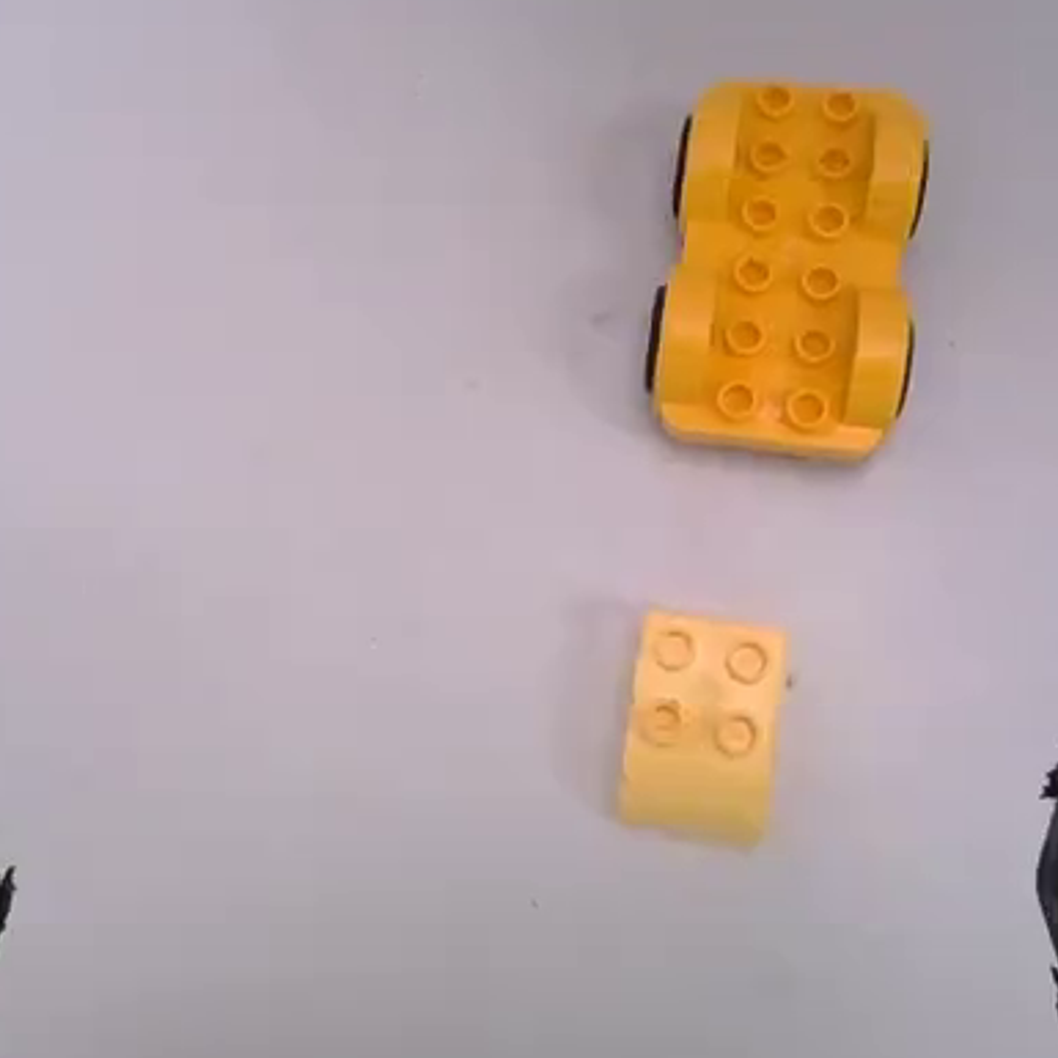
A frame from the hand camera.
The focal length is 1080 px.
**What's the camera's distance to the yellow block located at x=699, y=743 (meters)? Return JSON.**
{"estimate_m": 0.231}

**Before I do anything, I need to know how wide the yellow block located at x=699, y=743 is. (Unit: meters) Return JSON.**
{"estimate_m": 0.030}

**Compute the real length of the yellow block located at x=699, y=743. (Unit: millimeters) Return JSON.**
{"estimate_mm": 47}

